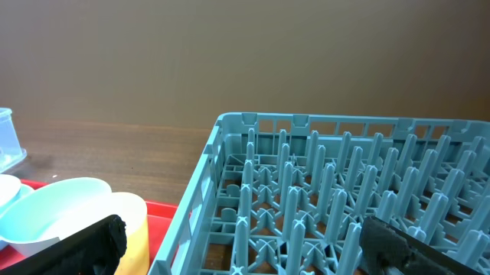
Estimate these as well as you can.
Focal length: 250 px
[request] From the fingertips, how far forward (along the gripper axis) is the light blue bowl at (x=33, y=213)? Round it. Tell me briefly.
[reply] Around 7 in to go.
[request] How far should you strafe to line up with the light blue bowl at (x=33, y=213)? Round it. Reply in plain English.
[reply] 11 in left to line up with the light blue bowl at (x=33, y=213).
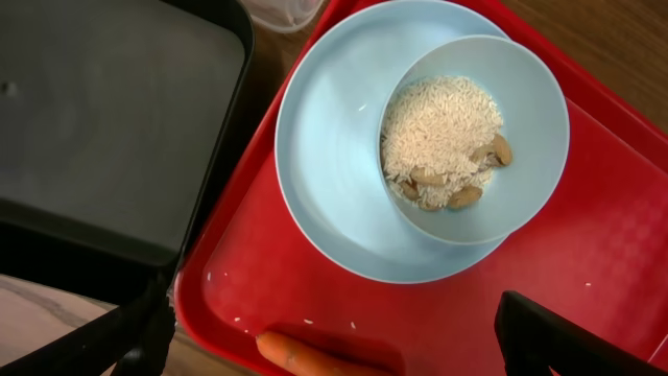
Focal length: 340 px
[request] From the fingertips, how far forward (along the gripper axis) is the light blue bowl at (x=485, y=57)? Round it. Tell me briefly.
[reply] Around 6 in to go.
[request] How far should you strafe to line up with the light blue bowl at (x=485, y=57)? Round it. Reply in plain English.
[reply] 4 in right to line up with the light blue bowl at (x=485, y=57).
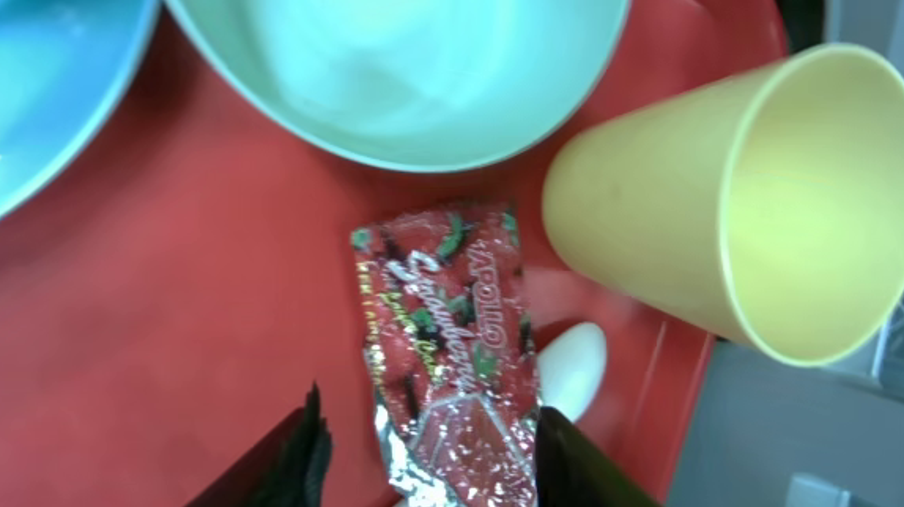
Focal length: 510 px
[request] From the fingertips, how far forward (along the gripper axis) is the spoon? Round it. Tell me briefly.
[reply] Around 3 in to go.
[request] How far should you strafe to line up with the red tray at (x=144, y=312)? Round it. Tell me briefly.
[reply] 3 in left to line up with the red tray.
